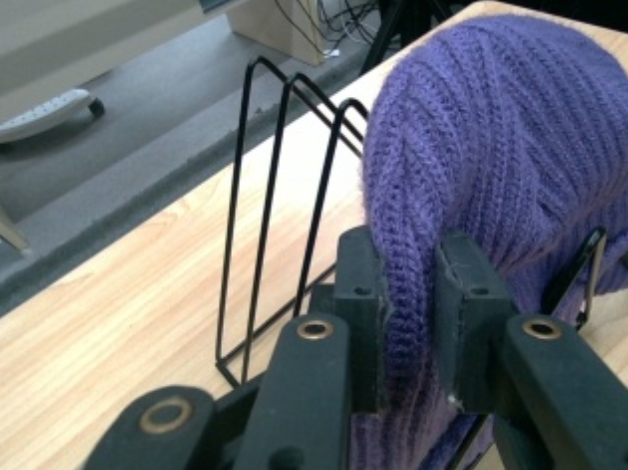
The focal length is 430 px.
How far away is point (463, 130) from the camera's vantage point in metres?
0.097

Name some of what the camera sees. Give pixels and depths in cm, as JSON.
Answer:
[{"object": "purple knit beanie", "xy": [523, 138], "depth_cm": 11.0}]

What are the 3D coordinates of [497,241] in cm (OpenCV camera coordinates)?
(5.1, 0.2, 11.6)

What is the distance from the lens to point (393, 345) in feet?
0.297

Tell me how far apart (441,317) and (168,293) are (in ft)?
0.965

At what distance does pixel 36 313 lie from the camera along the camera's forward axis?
1.168ft

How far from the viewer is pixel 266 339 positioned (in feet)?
0.997

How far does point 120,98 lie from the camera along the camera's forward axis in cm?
174.5

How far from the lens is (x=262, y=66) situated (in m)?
1.736

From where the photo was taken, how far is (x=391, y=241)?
0.094m

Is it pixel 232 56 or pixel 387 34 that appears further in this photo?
pixel 232 56

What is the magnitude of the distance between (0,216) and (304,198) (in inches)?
49.27

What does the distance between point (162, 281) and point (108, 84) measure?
1.755 metres

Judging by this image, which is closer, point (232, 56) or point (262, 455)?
point (262, 455)

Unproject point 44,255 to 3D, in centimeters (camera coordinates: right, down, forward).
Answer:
(-73.4, 5.8, 126.2)

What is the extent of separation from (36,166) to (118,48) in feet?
1.915

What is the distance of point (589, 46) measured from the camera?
0.126 meters

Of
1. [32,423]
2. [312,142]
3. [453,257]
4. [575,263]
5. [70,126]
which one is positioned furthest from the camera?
[70,126]
